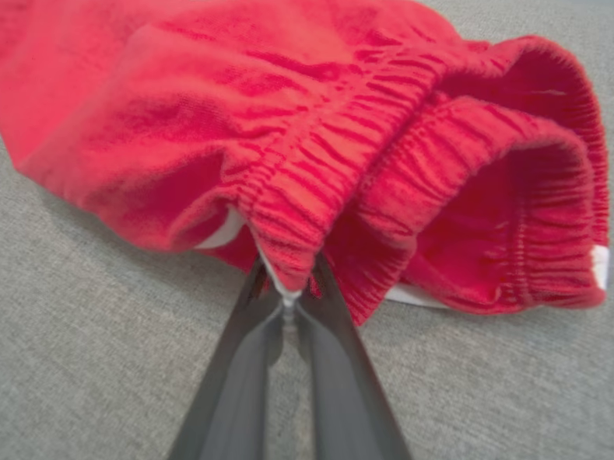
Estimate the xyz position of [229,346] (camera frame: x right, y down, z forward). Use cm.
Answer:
(-1.4, 2.2, 7.1)

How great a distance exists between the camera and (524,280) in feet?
0.359

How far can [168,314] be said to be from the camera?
0.124 meters

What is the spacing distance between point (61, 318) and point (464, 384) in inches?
5.07

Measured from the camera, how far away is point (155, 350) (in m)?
0.118

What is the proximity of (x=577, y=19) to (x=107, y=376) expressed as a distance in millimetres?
302

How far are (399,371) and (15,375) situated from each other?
0.121m

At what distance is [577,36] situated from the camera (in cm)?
21.6

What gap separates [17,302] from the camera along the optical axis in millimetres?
129

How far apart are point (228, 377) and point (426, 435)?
0.215 feet

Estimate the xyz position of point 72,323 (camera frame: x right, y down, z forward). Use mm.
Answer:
(-80, 32, 124)

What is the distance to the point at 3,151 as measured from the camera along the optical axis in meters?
0.176

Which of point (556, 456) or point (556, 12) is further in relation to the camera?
point (556, 12)

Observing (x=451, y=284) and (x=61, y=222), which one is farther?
(x=61, y=222)

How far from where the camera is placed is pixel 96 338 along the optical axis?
121 millimetres

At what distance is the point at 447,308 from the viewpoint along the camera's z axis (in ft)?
0.400

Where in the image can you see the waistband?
(283,248)

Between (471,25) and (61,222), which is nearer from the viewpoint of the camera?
(61,222)
